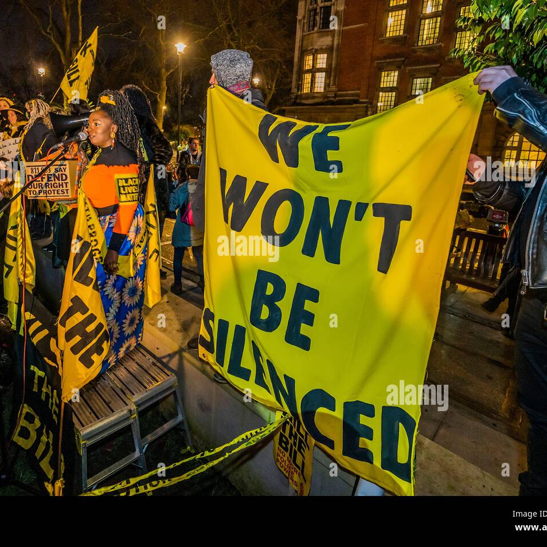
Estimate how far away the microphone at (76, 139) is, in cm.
352.4
